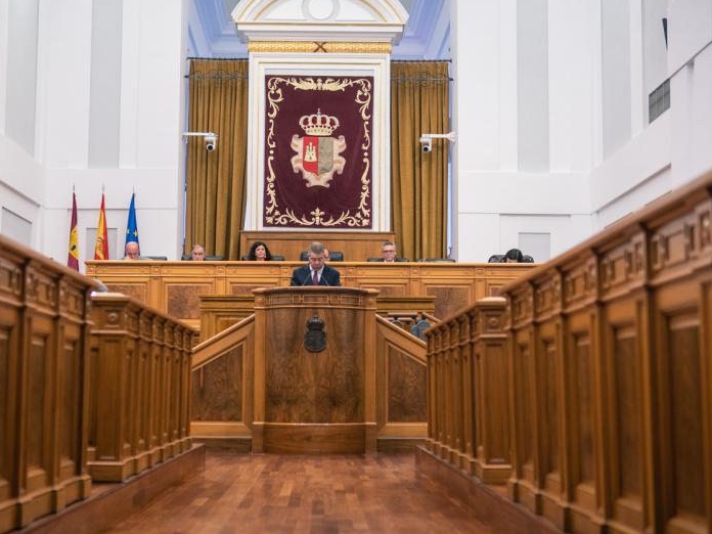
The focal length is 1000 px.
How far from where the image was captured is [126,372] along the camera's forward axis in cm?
470

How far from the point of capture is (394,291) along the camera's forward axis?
11.8m

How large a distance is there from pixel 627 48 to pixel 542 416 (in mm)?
10822

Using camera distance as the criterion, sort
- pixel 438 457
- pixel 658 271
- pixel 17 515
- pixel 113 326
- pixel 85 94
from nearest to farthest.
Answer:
1. pixel 658 271
2. pixel 17 515
3. pixel 113 326
4. pixel 438 457
5. pixel 85 94

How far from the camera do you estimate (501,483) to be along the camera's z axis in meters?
4.68

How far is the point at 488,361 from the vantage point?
478 centimetres

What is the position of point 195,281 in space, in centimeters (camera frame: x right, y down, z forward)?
(-189, 18, 1174)

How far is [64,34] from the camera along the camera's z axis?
14.2 metres

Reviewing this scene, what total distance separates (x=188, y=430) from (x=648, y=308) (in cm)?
451

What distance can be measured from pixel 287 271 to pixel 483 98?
4565 millimetres

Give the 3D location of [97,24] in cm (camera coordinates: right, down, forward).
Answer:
(-374, -352, 1434)

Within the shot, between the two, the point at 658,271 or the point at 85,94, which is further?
the point at 85,94

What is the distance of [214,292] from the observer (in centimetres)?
1171

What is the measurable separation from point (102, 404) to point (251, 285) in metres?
7.20

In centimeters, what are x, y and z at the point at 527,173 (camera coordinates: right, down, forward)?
(247, -135, 1448)

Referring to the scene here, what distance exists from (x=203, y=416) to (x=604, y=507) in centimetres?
548

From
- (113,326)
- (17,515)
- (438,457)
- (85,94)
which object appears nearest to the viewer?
(17,515)

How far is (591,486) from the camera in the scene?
3.21 metres

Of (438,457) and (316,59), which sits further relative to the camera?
(316,59)

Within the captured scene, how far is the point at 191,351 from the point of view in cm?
711

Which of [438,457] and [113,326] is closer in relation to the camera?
[113,326]

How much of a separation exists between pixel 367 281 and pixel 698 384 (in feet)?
31.1

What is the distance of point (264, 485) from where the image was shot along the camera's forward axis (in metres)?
5.70
